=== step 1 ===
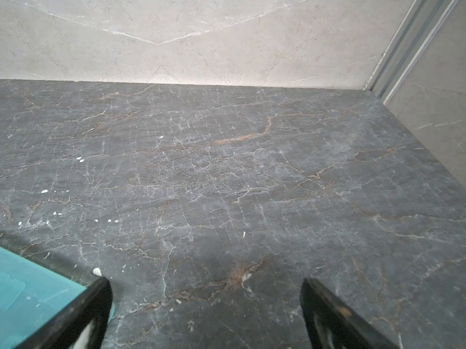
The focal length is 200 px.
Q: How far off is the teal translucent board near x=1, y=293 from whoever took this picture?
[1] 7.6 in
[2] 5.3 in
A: [2]
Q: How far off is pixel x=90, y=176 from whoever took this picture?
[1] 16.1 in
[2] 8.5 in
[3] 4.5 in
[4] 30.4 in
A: [2]
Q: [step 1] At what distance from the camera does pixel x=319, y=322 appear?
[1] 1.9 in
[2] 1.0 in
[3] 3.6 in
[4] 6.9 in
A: [3]
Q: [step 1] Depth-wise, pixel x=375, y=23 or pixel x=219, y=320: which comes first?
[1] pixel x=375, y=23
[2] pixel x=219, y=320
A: [2]
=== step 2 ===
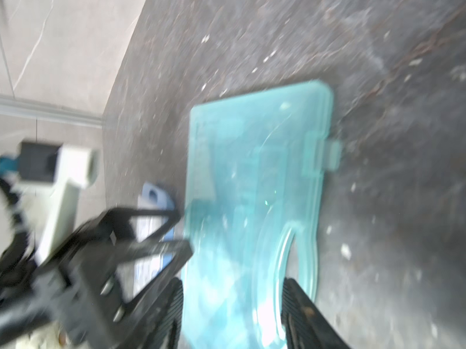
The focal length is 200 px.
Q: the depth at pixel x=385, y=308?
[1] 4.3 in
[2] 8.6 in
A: [1]
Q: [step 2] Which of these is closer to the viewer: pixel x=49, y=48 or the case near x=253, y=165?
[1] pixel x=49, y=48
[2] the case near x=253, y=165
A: [2]
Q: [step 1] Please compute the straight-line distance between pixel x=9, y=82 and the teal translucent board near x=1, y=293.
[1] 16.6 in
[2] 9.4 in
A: [1]
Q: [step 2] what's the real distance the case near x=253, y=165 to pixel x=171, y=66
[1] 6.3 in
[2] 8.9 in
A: [2]
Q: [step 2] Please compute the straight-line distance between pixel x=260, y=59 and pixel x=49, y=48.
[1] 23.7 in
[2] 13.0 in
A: [1]
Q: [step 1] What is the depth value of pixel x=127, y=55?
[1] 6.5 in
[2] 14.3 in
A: [2]
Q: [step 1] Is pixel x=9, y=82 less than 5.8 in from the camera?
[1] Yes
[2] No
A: [2]
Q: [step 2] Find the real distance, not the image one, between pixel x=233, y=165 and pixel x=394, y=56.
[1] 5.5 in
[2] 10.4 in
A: [1]
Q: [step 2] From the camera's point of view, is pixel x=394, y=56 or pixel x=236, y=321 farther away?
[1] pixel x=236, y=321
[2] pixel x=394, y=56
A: [1]
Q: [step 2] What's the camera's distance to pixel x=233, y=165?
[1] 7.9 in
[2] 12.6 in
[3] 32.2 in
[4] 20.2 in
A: [1]
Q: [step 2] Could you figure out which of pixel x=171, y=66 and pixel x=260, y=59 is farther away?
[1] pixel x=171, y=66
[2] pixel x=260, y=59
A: [1]
